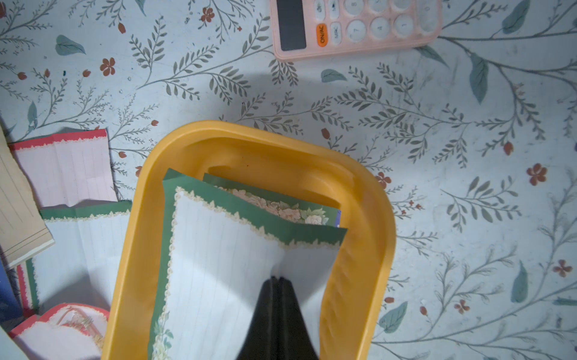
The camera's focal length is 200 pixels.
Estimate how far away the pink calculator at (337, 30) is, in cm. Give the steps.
Real span ≈ 13.9 cm
Edges: (273, 30), (440, 30)
Apparent span = 440 - 273 = 167 px
Distance = focal length * real span / apparent span = 200 * 13.9 / 167 = 16.6 cm
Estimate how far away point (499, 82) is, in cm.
17.3
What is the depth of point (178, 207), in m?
0.122
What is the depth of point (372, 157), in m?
0.183
